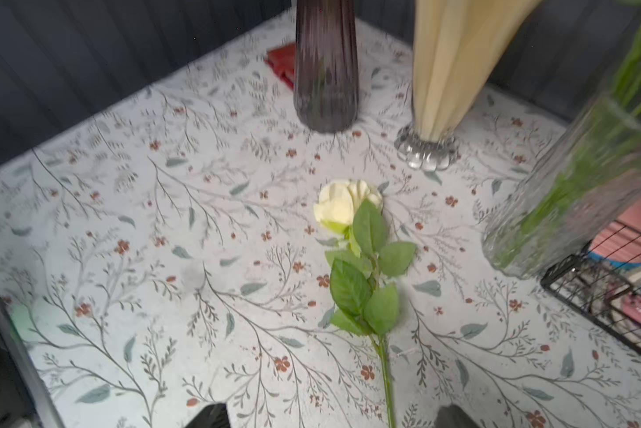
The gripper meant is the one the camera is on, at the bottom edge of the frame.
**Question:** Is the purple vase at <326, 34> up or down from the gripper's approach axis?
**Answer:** Up.

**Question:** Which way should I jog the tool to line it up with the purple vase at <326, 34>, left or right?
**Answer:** Left.

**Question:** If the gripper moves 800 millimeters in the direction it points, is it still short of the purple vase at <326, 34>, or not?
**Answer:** No.

